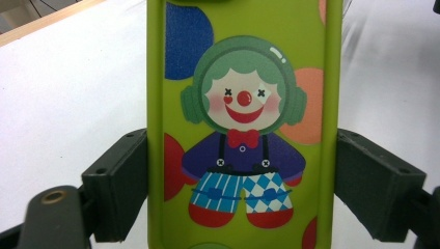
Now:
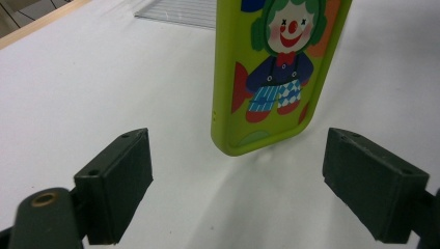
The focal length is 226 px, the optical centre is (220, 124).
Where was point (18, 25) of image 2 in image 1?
[39, 14]
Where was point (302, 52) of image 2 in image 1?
moved
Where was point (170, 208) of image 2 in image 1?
hidden
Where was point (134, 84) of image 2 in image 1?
hidden
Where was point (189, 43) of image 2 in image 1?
hidden
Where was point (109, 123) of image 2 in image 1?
[132, 108]
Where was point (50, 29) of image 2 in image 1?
[79, 18]
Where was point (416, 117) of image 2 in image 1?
[420, 127]
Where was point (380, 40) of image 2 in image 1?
[391, 55]
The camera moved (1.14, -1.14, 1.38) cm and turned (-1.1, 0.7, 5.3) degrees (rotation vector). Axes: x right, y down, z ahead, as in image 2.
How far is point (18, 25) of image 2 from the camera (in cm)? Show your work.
In image 1: (39, 14)
Lens distortion: small
Without the rotation = (39, 14) rotated by (1.1, -0.7, -5.3) degrees = (23, 25)
Parallax in x = 23 - 18 = 5 px, too small to triangulate
Estimated depth ~ 131.7 cm
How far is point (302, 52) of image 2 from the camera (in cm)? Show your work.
In image 1: it moved, so can't triangulate
Estimated depth ~ 12.0 cm
